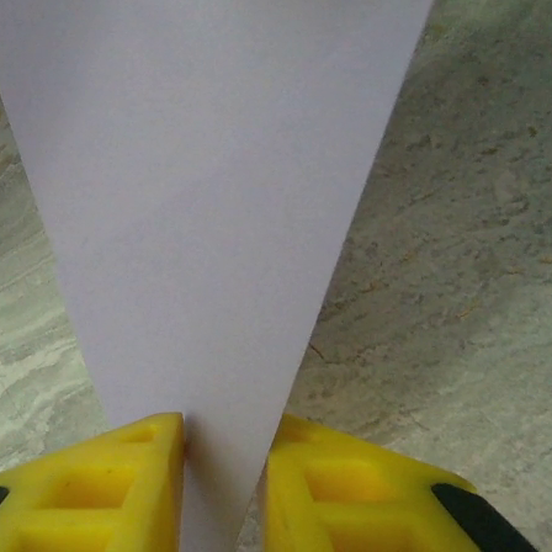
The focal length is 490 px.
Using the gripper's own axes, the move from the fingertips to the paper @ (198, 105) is 0.4cm to the left, 5.5cm up and 4.9cm forward.
